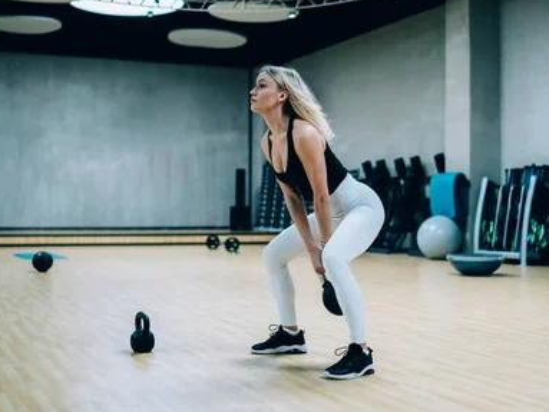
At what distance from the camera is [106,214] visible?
47.9ft

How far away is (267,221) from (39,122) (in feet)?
15.2

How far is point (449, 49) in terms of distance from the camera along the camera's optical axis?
9.77 m

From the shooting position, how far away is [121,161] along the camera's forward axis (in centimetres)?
1471

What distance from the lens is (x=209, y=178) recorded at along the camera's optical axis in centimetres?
1535

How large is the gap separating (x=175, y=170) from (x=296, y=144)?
12398 mm

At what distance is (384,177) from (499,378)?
8370 millimetres

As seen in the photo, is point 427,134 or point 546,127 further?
point 427,134

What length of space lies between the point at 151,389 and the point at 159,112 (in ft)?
41.5

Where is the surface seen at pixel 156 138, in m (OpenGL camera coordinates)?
(-2.30, 1.32, -14.98)

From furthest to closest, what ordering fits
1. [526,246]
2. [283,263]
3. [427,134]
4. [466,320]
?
[427,134] > [526,246] > [466,320] > [283,263]

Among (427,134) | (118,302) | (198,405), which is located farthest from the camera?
(427,134)

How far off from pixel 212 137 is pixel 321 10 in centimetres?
515

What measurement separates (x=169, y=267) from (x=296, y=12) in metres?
4.20

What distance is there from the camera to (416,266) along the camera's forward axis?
8.38 m

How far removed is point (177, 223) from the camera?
15.1 metres

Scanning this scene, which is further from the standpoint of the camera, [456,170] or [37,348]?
[456,170]

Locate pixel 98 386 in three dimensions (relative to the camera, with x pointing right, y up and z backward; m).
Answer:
(-0.63, -0.65, -2.80)

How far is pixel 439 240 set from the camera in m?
9.11

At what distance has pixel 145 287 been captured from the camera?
6.17 meters

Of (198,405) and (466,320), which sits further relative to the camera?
(466,320)

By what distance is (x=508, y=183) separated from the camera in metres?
9.03

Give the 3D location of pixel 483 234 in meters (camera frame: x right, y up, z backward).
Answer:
(2.52, -0.35, -9.01)
